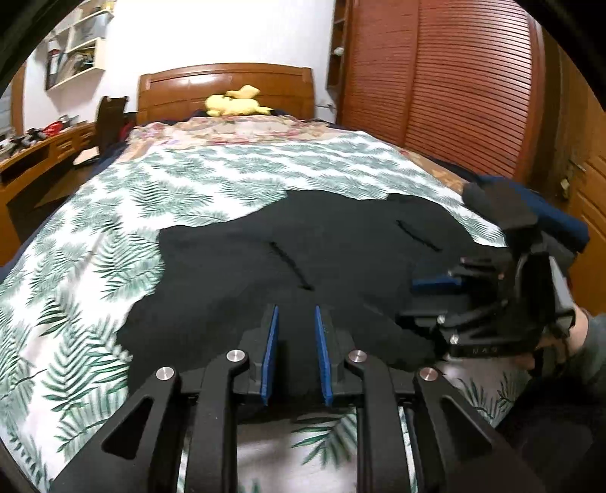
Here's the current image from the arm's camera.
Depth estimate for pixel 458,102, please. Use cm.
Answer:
It's about 64.5cm away.
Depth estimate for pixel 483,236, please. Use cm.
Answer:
It's about 39.4cm away.
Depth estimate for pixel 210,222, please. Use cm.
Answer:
It's about 36.3cm away.
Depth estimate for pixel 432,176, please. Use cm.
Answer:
It's about 65.1cm away.
